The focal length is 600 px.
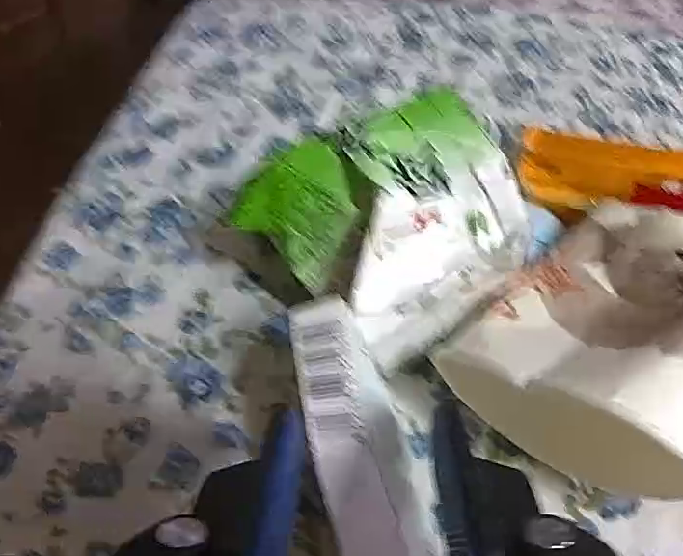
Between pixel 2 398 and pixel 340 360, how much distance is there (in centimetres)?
13.4

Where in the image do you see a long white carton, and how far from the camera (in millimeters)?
[368, 514], 122 millimeters

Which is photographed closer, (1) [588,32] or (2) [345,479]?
(2) [345,479]

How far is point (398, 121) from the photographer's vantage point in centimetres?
18.4

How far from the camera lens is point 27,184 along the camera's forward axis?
1043 mm

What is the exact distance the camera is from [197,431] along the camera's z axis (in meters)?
0.185

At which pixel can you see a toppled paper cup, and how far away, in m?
(618, 388), 0.119 m

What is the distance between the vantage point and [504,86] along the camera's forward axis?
30.7 centimetres

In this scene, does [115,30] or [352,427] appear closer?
[352,427]

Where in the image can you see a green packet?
[310,205]

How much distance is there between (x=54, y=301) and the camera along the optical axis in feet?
0.719

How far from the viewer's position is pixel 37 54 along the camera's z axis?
53.85 inches

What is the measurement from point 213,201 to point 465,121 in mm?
117

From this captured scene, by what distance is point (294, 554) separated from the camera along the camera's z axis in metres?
0.159

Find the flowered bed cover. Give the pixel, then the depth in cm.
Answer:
[97,330], 21.1 cm

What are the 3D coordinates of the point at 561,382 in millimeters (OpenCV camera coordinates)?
(50, 24, 127)

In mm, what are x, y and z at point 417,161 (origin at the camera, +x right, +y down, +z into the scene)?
(23, -36, 178)

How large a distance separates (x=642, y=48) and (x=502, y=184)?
253 millimetres

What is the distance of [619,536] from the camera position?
15.6 centimetres

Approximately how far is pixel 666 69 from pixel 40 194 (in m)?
1.051

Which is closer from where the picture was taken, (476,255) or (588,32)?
(476,255)
